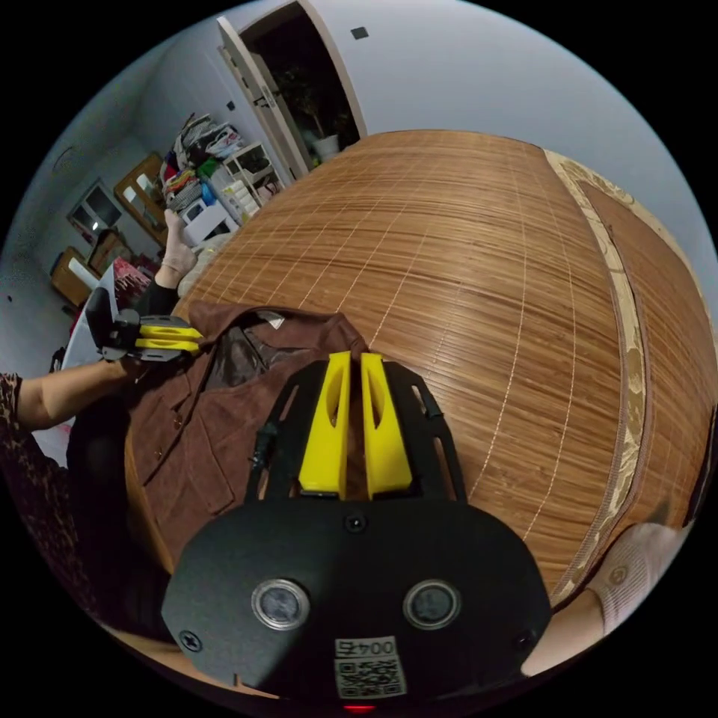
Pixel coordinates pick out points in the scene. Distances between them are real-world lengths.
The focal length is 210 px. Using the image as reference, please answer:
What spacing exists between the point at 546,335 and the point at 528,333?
0.022m

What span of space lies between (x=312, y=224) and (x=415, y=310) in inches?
11.70

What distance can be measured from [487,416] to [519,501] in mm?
80

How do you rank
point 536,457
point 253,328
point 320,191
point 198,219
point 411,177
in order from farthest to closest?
point 198,219, point 320,191, point 411,177, point 253,328, point 536,457

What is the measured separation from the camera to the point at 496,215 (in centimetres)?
24.2

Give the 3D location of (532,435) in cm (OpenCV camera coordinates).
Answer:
(14.5, 6.1, 13.4)

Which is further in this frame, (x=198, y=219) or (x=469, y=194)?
(x=198, y=219)

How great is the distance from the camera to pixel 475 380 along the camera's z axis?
168 mm

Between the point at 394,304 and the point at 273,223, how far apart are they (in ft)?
1.346

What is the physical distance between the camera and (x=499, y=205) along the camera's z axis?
0.250m

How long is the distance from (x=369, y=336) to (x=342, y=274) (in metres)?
0.111

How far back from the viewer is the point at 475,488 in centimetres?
13.4

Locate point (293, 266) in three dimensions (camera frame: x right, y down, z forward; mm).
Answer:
(-109, -156, 308)

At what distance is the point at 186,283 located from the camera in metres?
0.549

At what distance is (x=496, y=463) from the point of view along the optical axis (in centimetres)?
13.7

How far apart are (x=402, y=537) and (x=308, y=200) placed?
1.974ft

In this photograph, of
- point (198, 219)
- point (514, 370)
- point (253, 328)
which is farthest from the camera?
point (198, 219)

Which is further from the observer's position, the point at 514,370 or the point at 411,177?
the point at 411,177

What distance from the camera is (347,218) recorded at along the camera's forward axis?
0.329m

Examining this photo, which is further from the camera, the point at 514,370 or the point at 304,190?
the point at 304,190

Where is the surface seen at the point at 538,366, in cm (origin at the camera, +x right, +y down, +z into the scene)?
(16.6, 0.3, 15.3)

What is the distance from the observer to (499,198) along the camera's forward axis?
0.846 feet

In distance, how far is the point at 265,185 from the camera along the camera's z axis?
1.657 m
